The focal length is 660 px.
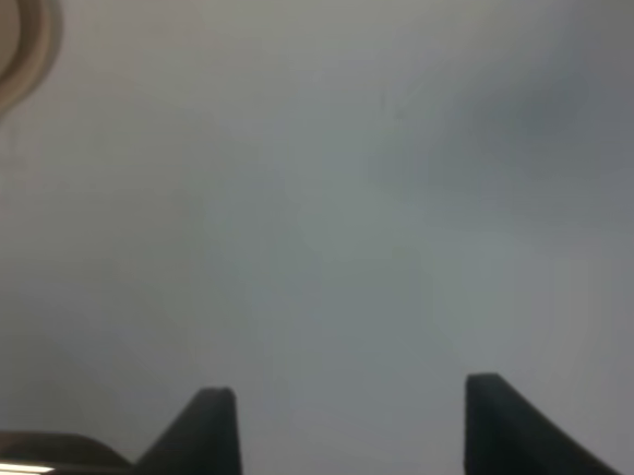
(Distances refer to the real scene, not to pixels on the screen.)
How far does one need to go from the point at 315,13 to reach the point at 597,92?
6.65 inches

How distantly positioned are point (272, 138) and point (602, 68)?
0.195 m

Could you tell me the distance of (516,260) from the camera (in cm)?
37.9

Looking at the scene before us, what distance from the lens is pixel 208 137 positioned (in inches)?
15.32

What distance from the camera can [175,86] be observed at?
15.41 inches

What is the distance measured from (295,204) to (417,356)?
11.2cm

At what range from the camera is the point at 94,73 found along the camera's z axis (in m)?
0.392

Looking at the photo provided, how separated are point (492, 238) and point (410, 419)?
0.113 m

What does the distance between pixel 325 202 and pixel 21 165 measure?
17.7 centimetres

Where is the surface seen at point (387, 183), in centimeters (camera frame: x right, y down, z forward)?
(4.1, -3.1, 38.4)

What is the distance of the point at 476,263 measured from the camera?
380 mm

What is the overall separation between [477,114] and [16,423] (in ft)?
1.038

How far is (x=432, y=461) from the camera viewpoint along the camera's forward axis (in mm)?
373

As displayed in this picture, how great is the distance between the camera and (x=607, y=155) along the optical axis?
0.382 metres

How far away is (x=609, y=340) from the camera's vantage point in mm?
374

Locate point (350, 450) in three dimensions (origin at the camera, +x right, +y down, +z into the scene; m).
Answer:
(0.019, 0.120, 0.375)

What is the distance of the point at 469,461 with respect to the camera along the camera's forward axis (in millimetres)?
117

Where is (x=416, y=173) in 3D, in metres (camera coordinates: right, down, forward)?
(0.058, -0.037, 0.384)
